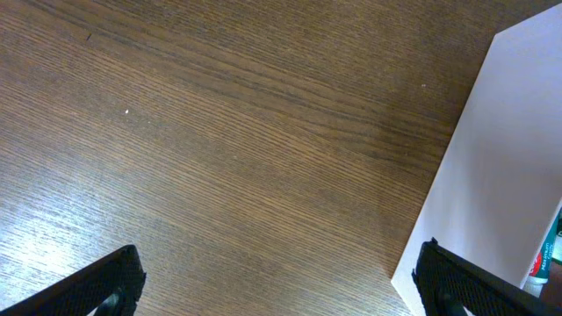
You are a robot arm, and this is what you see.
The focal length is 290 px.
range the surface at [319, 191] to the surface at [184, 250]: 10.9 centimeters
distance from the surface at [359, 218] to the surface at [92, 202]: 19.8 centimeters
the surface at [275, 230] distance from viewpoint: 20.9 centimeters
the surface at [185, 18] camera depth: 19.9 centimeters
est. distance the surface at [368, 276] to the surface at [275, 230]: 7.7 centimeters
